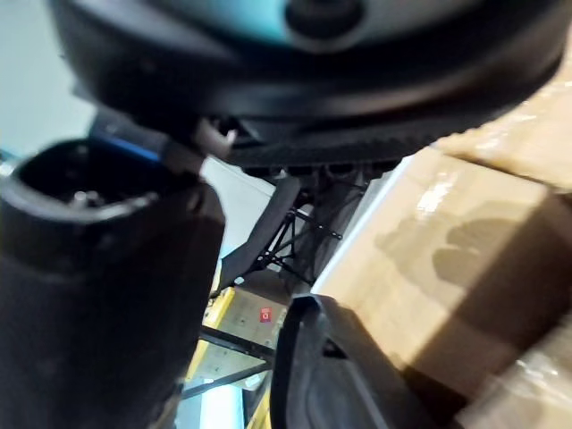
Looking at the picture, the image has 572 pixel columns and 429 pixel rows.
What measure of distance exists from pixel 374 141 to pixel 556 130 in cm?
17.1

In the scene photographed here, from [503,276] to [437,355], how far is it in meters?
0.058

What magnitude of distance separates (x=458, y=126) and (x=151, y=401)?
0.101 m

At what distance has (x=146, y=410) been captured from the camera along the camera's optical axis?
73 millimetres

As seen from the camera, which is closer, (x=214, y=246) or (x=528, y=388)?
(x=214, y=246)

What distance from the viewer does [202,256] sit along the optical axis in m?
0.074

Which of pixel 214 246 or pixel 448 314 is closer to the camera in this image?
pixel 214 246

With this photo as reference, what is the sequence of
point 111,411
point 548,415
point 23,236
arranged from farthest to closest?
point 548,415
point 111,411
point 23,236

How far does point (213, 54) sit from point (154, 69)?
0.039ft

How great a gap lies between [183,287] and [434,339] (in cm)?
15.2

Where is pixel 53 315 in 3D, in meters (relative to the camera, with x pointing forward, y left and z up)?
(0.051, 0.045, -0.018)

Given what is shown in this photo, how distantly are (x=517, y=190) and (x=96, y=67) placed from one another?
195mm

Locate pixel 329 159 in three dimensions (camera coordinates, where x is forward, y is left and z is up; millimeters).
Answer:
(70, -10, 16)

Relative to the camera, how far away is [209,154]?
2.78 inches

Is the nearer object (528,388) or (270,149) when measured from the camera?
(270,149)

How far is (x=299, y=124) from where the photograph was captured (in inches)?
2.25

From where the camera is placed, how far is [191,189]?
0.218 feet

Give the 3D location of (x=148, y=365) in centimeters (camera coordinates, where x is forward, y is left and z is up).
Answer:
(7.0, 3.7, -3.7)

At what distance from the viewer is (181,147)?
0.063 m

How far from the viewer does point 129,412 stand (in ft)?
0.231

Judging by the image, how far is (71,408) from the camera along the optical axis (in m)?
0.061

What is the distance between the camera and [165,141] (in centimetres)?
6.0

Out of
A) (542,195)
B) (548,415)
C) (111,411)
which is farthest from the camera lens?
(542,195)
